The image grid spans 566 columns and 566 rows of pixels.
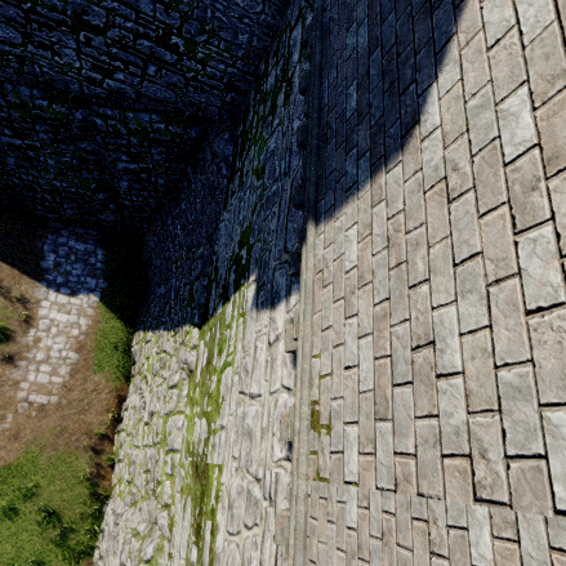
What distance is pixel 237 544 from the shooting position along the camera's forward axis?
5.51 meters

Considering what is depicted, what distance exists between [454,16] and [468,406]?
7.90ft

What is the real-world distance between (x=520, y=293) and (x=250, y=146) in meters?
8.78

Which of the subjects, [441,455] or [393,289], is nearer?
[441,455]

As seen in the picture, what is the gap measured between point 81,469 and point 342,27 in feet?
47.4

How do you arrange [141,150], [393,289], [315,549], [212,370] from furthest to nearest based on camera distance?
[141,150] > [212,370] > [315,549] > [393,289]

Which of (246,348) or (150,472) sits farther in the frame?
(150,472)

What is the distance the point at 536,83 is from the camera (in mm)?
1913

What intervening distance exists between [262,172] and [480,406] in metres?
7.18

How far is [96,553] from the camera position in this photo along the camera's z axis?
12689mm

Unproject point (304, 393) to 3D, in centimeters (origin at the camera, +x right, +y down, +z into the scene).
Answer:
(19, 93, 336)

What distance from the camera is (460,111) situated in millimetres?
2378

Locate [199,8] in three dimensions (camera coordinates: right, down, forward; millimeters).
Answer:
(-1758, -5891, 9490)

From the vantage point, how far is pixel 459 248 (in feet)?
7.03

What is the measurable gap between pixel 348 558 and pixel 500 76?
2.90m

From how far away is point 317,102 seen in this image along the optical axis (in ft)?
15.0

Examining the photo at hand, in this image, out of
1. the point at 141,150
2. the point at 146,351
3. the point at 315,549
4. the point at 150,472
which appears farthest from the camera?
the point at 146,351

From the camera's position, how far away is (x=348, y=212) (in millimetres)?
3424

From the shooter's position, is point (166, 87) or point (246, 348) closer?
point (246, 348)

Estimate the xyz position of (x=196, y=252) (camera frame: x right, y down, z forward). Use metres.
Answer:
(-2.45, -0.85, 12.27)

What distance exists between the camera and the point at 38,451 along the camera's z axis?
43.6 feet

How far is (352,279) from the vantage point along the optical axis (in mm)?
3129

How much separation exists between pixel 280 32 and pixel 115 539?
13864 millimetres
